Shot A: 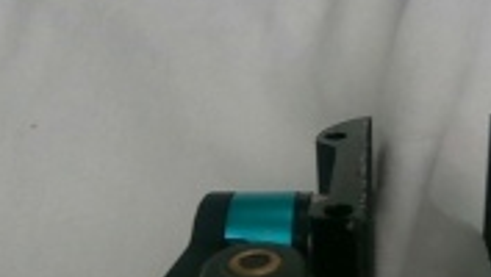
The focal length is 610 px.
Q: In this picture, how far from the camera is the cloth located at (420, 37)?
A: I'd estimate 4.8 in.
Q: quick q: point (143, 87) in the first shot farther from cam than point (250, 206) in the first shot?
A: Yes.
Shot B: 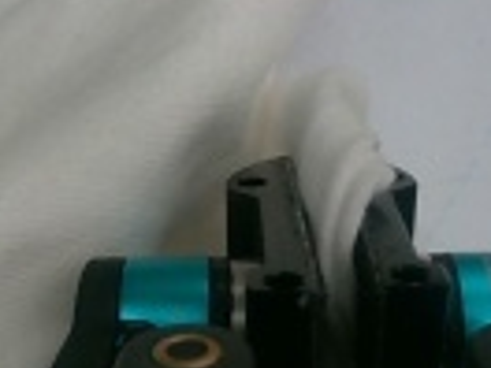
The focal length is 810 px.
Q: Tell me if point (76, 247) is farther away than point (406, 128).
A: No.
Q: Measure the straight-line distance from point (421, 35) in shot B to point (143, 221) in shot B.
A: I get 3.1 in.
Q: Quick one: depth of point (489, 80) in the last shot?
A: It's about 6.6 in away.
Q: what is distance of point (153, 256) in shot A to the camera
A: Maybe 4.4 in.
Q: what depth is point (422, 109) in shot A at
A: Roughly 4.5 in.
